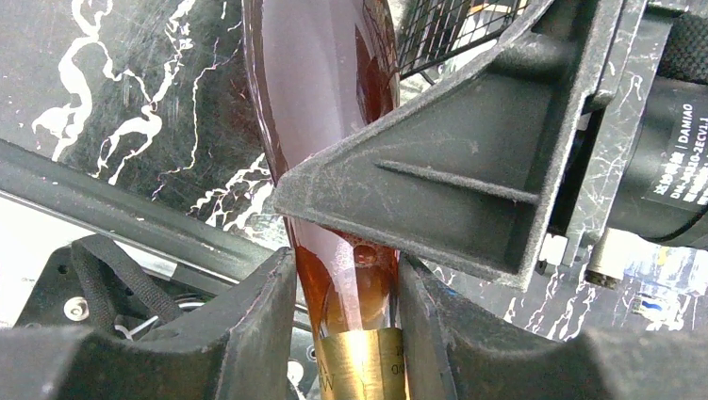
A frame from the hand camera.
distance camera to the surface at (342,211) (centimetres): 12
the surface at (633,82) z distance from camera (centimetres): 12
deeper object, the surface at (685,240) vs the surface at (190,264): surface at (190,264)
